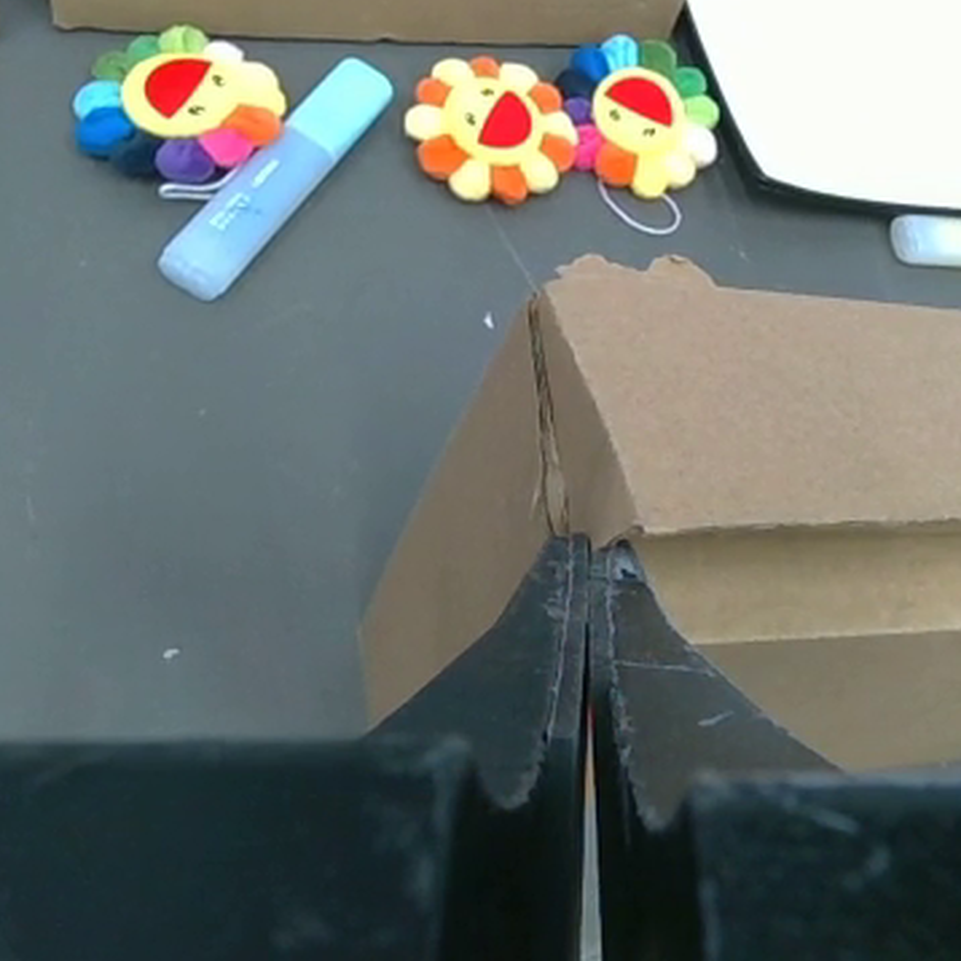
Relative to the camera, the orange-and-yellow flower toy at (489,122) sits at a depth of 16 inches.
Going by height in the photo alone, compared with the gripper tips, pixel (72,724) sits lower.
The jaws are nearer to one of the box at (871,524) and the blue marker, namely the box.
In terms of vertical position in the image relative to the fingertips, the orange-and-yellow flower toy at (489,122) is further up.
